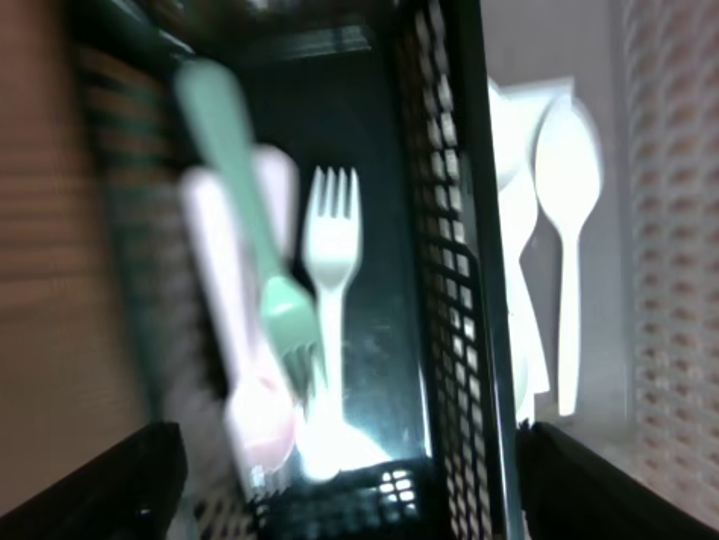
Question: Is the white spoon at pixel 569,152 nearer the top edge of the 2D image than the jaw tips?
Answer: Yes.

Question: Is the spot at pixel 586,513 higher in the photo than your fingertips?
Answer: No.

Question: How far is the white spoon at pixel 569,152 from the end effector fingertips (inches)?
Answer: The Euclidean distance from the gripper fingertips to the white spoon at pixel 569,152 is 8.3 inches.

